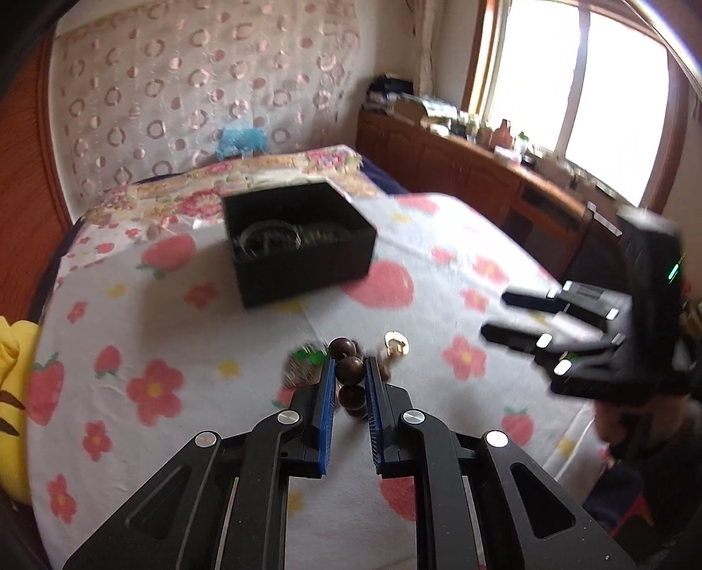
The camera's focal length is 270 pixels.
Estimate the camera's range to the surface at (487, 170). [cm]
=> about 116.7cm
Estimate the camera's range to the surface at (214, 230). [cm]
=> about 30.6cm
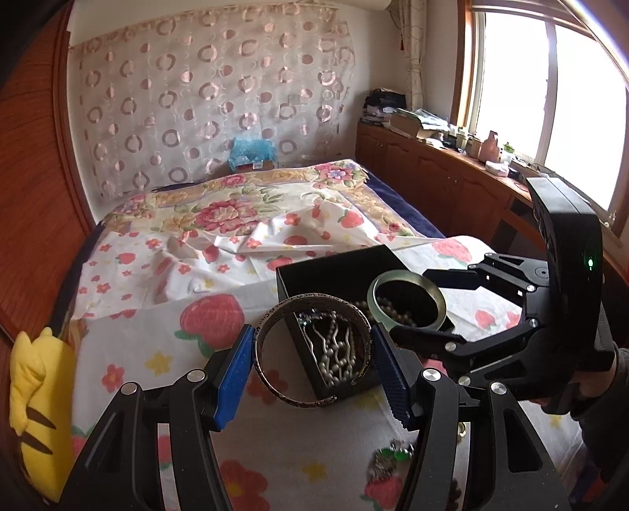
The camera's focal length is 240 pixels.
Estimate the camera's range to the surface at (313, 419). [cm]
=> about 17.7cm
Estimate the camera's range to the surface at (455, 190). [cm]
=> about 125.8cm
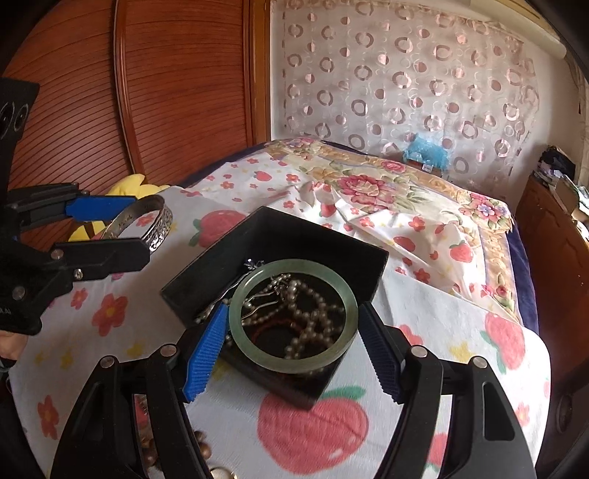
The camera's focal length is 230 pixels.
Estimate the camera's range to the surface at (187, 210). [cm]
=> about 31.9cm
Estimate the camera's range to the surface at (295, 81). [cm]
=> about 166.6cm
